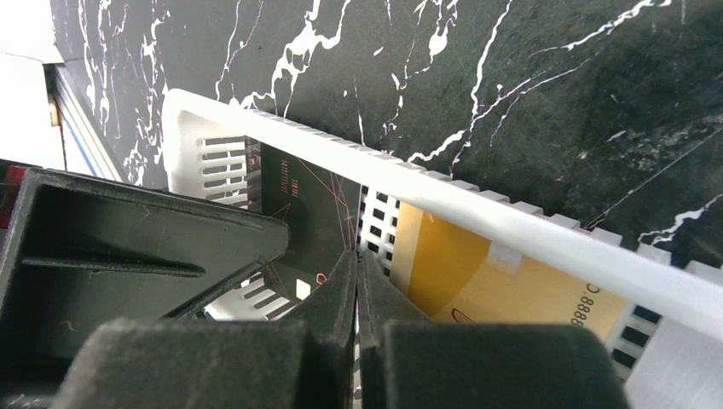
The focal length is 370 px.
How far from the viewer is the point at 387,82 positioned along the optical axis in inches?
5.11

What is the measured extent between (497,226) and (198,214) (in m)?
0.10

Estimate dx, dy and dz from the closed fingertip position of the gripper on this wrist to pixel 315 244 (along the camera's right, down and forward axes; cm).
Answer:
(-2.0, -0.2, 2.8)

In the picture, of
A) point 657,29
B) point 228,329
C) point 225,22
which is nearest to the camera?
point 228,329

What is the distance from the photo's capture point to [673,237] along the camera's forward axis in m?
0.09

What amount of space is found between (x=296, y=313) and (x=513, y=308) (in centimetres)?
6.6

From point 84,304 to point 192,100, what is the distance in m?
0.08

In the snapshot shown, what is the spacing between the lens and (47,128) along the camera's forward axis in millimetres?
513

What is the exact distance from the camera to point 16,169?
11.4 centimetres

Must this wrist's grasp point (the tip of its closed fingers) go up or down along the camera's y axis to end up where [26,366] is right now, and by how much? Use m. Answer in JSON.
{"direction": "down", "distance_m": 0.027}

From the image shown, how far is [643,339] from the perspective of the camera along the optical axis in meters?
0.09

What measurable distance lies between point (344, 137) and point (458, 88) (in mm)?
53

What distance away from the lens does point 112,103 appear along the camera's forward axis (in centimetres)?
34.3

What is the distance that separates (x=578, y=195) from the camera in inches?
3.85

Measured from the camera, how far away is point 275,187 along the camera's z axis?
187mm

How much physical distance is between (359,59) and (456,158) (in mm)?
53

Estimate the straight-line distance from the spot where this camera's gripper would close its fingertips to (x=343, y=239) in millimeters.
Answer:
15

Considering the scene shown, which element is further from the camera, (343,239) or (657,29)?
(343,239)

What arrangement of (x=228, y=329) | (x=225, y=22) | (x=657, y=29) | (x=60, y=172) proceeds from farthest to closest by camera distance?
1. (x=225, y=22)
2. (x=60, y=172)
3. (x=657, y=29)
4. (x=228, y=329)

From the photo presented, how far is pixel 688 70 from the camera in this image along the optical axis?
78 mm

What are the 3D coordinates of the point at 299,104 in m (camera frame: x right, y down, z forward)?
(-0.028, -0.046, 0.164)

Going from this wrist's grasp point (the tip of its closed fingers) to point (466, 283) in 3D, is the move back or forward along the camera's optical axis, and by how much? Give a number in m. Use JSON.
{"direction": "back", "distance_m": 0.030}

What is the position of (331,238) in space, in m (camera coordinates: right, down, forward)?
(-0.014, 0.013, 0.167)

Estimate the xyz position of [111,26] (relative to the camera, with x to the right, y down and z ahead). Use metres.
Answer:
(-0.204, -0.148, 0.297)

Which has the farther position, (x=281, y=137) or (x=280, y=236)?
(x=280, y=236)

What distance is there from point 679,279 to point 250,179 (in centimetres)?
17.3

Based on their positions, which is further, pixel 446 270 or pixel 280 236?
pixel 280 236
